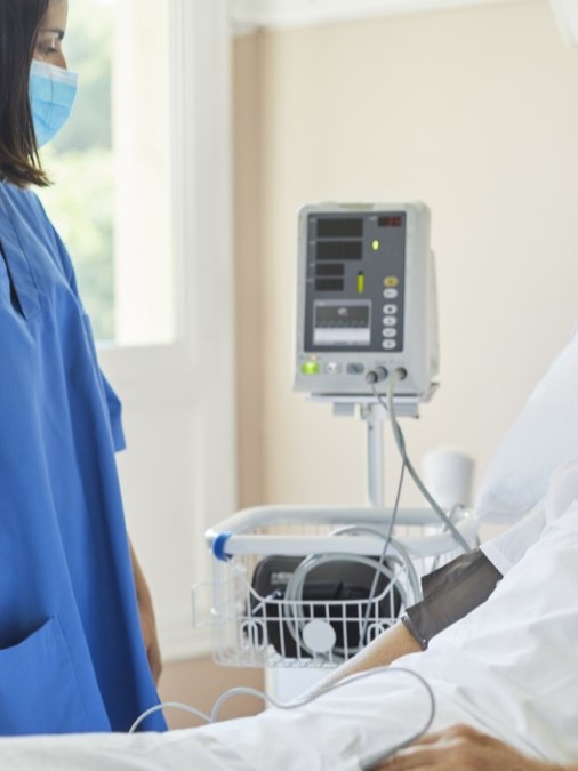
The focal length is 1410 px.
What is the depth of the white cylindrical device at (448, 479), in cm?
232.4
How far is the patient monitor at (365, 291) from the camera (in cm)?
217.4
